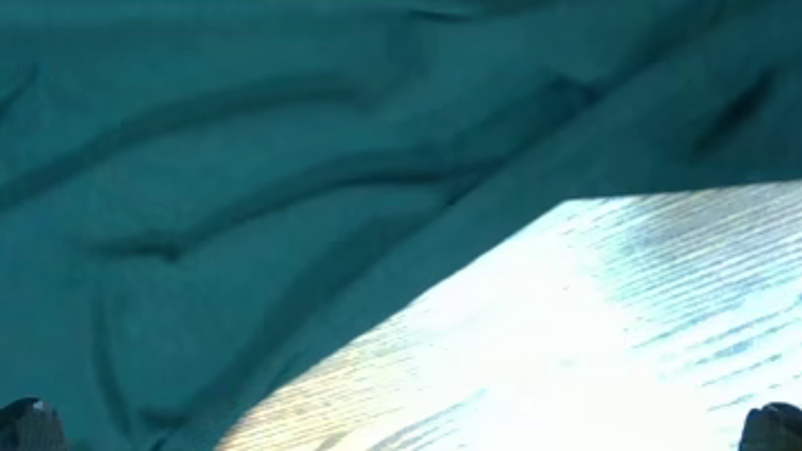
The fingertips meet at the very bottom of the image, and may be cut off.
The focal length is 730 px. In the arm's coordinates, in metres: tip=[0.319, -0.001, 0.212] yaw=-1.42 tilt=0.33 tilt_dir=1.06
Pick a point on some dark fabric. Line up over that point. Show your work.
Dark fabric: pixel (304, 21)
Going straight down, the gripper lands at: (540, 147)
Offset right in the picture ≈ -0.105 m
Offset up in the picture ≈ 0.049 m
Picture right, in the arm's axes = (cos(yaw), sin(yaw)) = (cos(-1.42), sin(-1.42)) = (0.150, -0.989)
Picture up, in the arm's axes = (-sin(yaw), cos(yaw)) = (0.989, 0.150)
Move = offset right · picture right + offset up · picture up = -0.105 · (0.150, -0.989) + 0.049 · (0.989, 0.150) = (0.033, 0.111) m
Target = tip + move = (0.319, -0.001) + (0.033, 0.111) = (0.352, 0.110) m
Length of the move = √(0.033² + 0.111²) = 0.116 m
Lined up already (within 0.02 m)? 0.116 ≥ 0.02, so no
